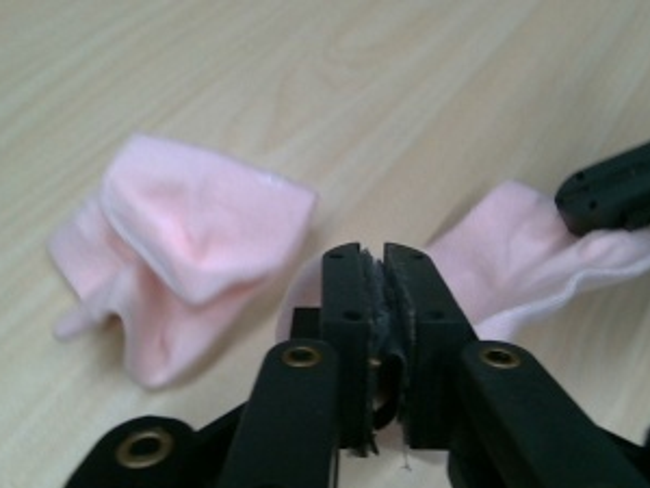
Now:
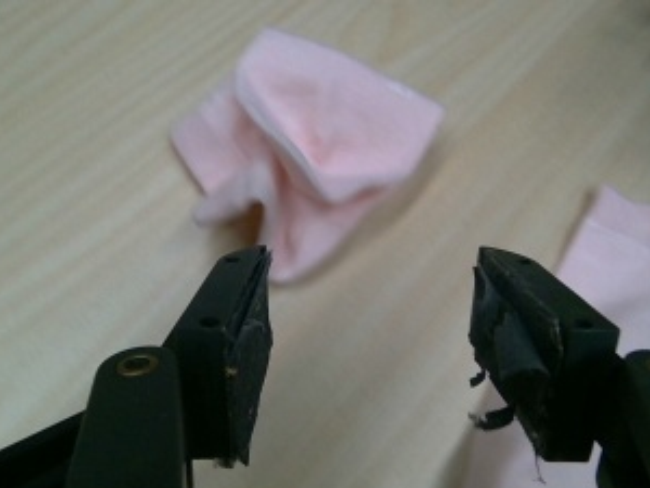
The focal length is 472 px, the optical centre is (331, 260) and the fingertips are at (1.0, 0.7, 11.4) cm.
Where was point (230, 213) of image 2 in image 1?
[90, 327]
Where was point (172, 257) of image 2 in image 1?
[45, 371]
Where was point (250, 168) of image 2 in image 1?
[117, 275]
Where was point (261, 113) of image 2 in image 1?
[123, 222]
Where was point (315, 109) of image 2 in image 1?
[186, 208]
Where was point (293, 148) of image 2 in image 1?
[154, 254]
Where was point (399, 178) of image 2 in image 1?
[273, 269]
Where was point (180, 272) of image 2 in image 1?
[53, 387]
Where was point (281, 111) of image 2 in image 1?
[154, 213]
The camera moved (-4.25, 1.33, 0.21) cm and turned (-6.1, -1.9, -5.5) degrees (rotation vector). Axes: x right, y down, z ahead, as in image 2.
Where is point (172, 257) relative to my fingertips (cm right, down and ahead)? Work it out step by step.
In image 1: (45, 371)
Lens distortion: small
With the camera's turn undone = (45, 371) rotated by (6.1, 1.9, 5.5) degrees = (64, 292)
Parallax in x = 64 - 172 = -108 px
Pixels from centre = 64 - 331 = -267 px
Depth = (focal length · move right - pixels from centre · move ahead) / parallax = (472 · (-4.25) - (-267) · 0.21) / (-108) = (-2006 - (-56.07)) / (-108) = -1949.93 / (-108) = 18.1 cm
Right of the camera = (x - centre x) · depth / focal length = (172 - 331) · 18.1 / 472 = -6.1 cm
Down from the camera = (y - centre y) · depth / focal length = (257 - 260) · 18.1 / 472 = -0.1 cm
Offset = (right, down, depth) - fingertips = (-6.1, -0.1, 18.1) - (1.0, 0.7, 11.4) = (-7.1, -0.8, 6.7) cm
Between the fingers? no
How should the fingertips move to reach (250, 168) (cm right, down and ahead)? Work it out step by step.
In image 1: (117, 275)
Lens distortion: small
With the camera's turn undone = (117, 275) rotated by (6.1, 1.9, 5.5) degrees = (137, 205)
Parallax in x = 137 - 250 = -113 px
Pixels from centre = 137 - 331 = -194 px
Depth = (focal length · move right - pixels from centre · move ahead) / parallax = (472 · (-4.25) - (-194) · 0.21) / (-113) = (-2006 - (-40.74)) / (-113) = -1965.26 / (-113) = 17.4 cm
Right of the camera = (x - centre x) · depth / focal length = (250 - 331) · 17.4 / 472 = -3.0 cm
Down from the camera = (y - centre y) · depth / focal length = (168 - 260) · 17.4 / 472 = -3.4 cm
Offset = (right, down, depth) - fingertips = (-3.0, -3.4, 17.4) - (1.0, 0.7, 11.4) = (-4.0, -4.1, 6.0) cm
Between the fingers? no
